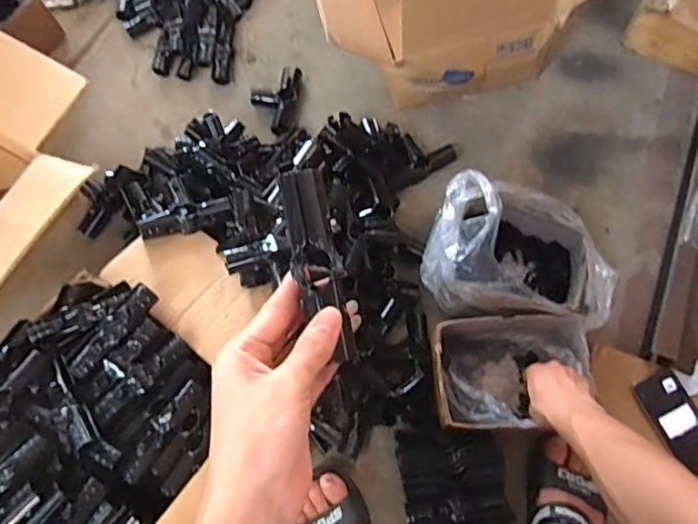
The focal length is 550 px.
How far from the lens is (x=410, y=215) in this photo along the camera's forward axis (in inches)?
36.34

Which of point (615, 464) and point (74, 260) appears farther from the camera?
point (74, 260)

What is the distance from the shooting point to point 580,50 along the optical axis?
1.067 metres

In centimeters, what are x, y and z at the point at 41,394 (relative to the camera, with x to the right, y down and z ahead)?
(-36.9, 15.9, 67.1)

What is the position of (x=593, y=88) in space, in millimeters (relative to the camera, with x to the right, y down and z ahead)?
(452, -321, 996)

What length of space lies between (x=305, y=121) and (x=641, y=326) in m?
0.666

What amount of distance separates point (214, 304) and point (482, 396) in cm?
38.2

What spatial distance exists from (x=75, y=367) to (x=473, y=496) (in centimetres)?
52.7

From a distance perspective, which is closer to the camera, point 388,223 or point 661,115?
point 388,223

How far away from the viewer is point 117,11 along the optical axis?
109.6cm

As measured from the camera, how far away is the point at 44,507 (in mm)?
608

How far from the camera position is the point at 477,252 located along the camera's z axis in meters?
0.765

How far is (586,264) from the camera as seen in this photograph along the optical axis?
821mm

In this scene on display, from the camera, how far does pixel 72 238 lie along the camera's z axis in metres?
0.938

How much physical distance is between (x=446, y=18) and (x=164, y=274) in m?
0.580

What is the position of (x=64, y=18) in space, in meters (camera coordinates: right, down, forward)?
(-0.572, -0.491, 1.110)

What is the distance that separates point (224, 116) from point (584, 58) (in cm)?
71.2

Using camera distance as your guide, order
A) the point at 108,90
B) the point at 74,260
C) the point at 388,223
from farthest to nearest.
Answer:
the point at 108,90, the point at 74,260, the point at 388,223

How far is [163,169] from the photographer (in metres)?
0.906

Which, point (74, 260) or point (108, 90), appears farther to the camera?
point (108, 90)

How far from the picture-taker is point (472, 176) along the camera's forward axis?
0.806m

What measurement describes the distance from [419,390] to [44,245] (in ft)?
2.140

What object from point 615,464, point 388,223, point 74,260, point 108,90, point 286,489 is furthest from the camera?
point 108,90
